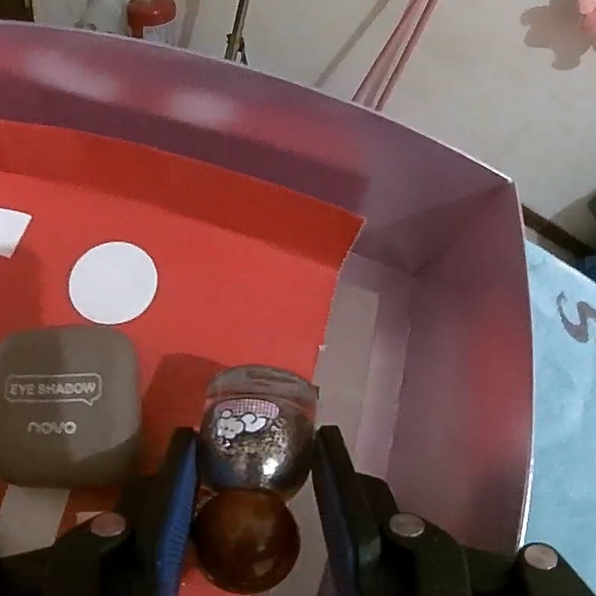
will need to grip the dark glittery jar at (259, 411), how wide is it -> 2.7 cm
